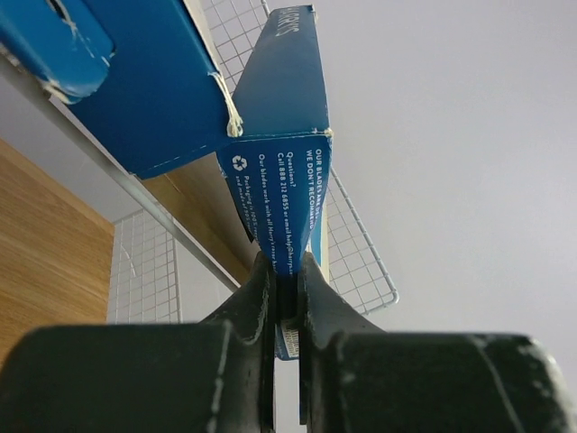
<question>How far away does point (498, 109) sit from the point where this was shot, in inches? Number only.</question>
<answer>18.3</answer>
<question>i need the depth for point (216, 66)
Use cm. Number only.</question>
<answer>8.0</answer>
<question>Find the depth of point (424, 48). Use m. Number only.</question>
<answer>0.466</answer>
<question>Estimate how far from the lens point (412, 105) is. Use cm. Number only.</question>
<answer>47.2</answer>
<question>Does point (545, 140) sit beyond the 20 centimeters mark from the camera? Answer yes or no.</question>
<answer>Yes</answer>
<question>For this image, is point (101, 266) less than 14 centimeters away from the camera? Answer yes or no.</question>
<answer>No</answer>
